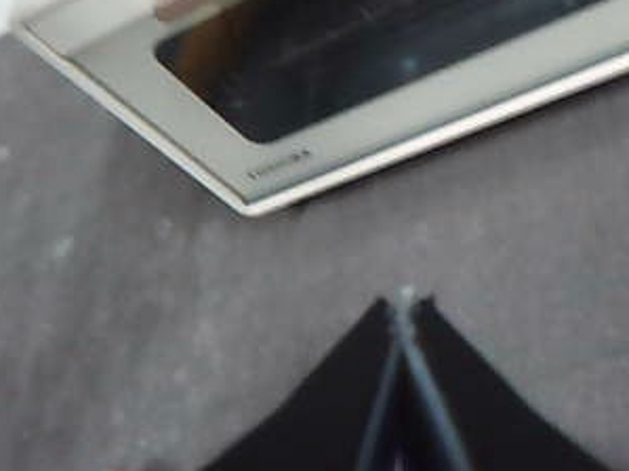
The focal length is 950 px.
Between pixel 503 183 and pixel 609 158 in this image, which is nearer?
pixel 609 158

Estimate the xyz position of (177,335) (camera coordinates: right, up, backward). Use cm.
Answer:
(-7.8, -5.7, -56.7)

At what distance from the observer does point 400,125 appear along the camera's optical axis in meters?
0.478

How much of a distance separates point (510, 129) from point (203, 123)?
0.161m

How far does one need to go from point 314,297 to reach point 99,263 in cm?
19.3

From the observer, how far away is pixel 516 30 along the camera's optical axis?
1.387 ft

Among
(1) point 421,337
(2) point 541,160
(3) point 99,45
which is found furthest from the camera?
(2) point 541,160

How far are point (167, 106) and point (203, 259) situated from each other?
0.141 meters

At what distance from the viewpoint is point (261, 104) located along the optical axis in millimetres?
472

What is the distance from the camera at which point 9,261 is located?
714 millimetres

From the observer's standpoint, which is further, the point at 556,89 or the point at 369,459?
the point at 556,89

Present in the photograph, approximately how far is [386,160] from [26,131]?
0.415 meters

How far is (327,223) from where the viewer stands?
0.541 meters

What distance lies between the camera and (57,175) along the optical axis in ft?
2.430

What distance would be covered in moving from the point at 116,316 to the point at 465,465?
1.773 ft

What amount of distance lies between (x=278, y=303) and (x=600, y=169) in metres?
0.191

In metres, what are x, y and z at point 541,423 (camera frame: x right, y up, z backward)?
(0.023, -0.019, -0.095)

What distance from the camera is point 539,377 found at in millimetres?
413

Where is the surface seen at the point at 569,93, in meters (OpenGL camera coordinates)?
(0.124, 0.069, -0.451)

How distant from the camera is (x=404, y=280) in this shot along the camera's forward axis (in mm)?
486

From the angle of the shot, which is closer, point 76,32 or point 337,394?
point 337,394

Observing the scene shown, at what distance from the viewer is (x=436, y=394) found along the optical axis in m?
0.101

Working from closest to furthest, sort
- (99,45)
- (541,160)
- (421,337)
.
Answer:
(421,337) < (99,45) < (541,160)
